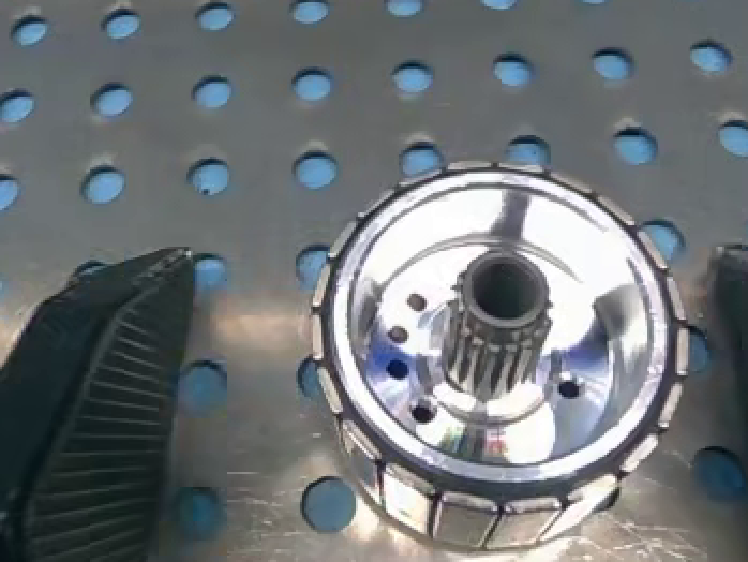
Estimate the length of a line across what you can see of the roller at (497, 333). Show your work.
True size ≈ 4.2 cm
Edges: (444, 170), (562, 533)
Size in pixels = √((562 − 444)² + (533 − 170)²) = 382 px
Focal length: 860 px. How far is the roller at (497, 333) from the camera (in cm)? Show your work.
Distance = focal length × true size ÷ size in pixels = 860 × 4.2 ÷ 382 = 9.5 cm
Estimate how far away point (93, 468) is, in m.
0.069
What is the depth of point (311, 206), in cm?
12.6
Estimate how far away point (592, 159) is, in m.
0.129
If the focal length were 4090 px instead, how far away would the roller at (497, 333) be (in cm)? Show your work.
Distance = focal length × true size ÷ size in pixels = 4090 × 4.2 ÷ 382 = 45.0 cm
